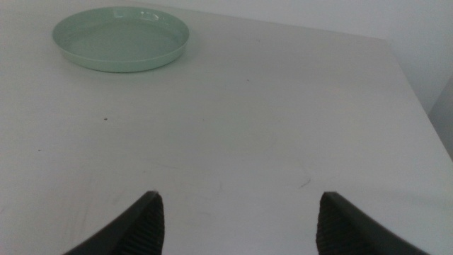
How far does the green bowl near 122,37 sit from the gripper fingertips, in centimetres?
43.3cm
